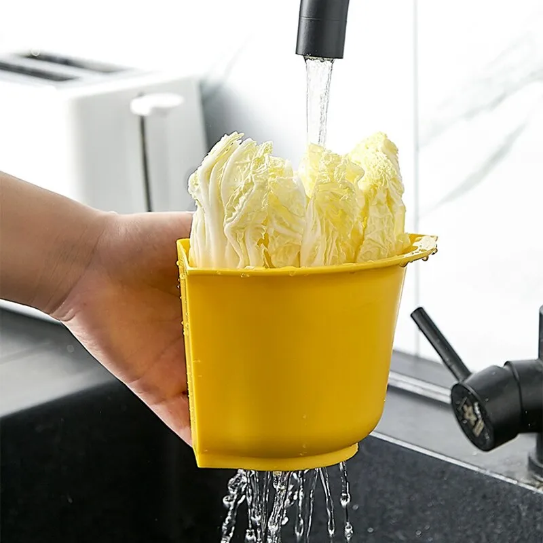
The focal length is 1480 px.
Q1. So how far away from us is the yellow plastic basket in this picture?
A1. Its depth is about 756 mm.

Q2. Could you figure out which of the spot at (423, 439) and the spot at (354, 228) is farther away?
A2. That would be the spot at (423, 439).

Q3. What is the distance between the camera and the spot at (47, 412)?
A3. Roughly 1109 mm.

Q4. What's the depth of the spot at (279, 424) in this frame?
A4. I'd say 766 mm.

